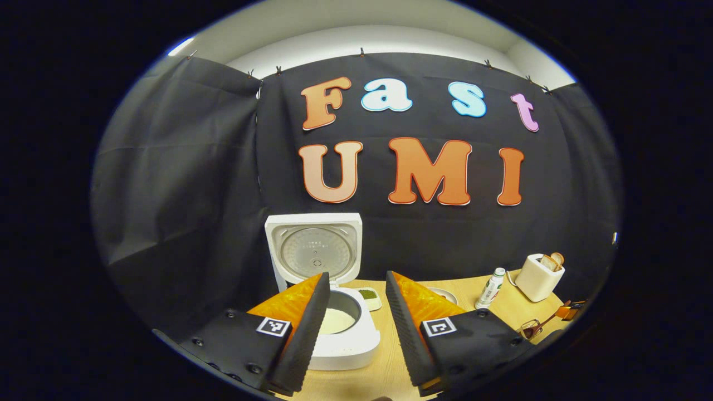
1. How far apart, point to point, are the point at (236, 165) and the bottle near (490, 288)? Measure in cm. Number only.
121.3
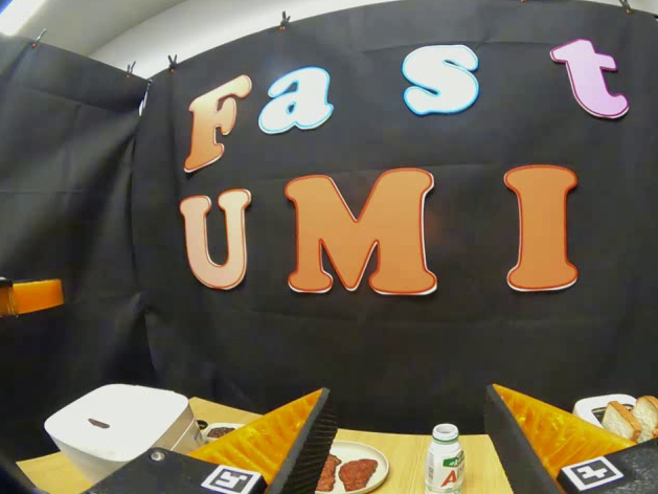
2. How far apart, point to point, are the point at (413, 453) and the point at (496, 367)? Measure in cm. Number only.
26.9
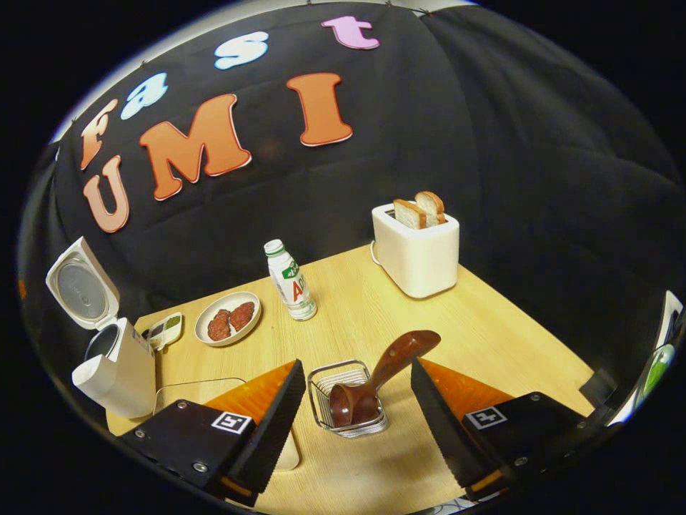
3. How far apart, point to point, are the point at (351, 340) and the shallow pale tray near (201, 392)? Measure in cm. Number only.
32.4
